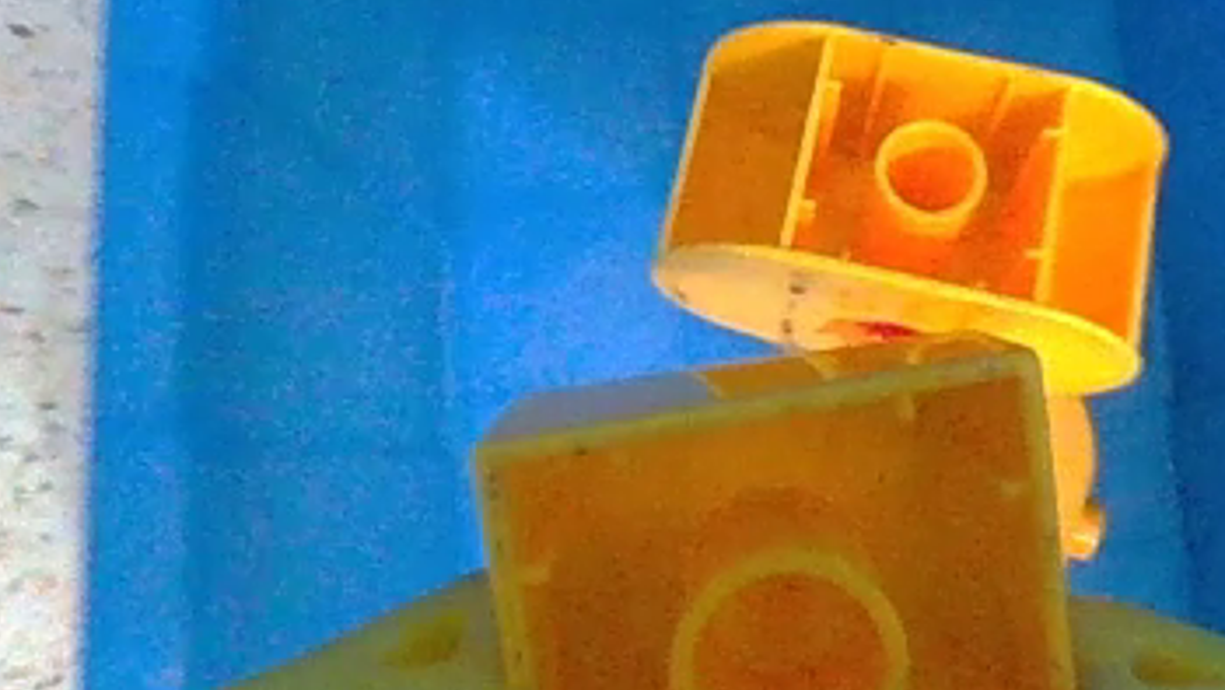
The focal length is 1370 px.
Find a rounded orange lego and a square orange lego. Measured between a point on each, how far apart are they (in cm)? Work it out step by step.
Rounded orange lego: pixel (904, 197), depth ≈ 16.7 cm
Square orange lego: pixel (785, 649), depth ≈ 7.4 cm
Difference in the image plane ≈ 2.7 cm
Depth difference = 16.7 - 7.4 = 9.3 cm
Total distance = √(difference in the image plane² + depth difference²) = √(2.7² + 9.3²) = 9.7 cm
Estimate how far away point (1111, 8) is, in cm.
25.6
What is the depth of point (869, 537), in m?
0.076
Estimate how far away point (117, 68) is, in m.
0.138
